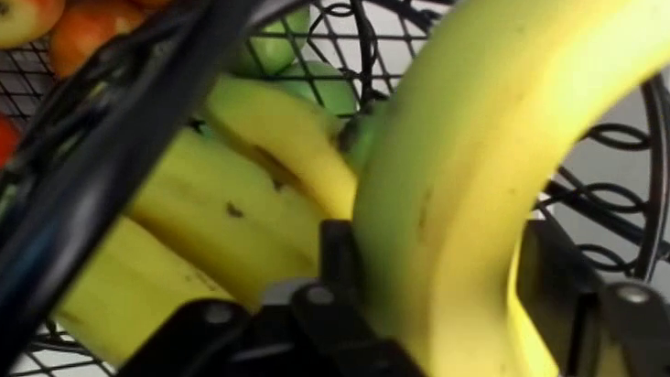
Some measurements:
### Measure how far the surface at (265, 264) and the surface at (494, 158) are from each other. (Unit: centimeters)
About 8.0 cm apart.

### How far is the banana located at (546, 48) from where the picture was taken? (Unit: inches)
Roughly 5.0 in.

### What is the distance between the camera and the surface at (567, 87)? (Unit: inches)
The surface at (567, 87) sits about 5.1 in away.

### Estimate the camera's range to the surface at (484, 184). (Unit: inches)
The surface at (484, 184) sits about 5.3 in away.

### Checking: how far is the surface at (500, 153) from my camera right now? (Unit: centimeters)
Roughly 13.2 cm from the viewpoint.

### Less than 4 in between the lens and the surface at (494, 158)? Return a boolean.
false

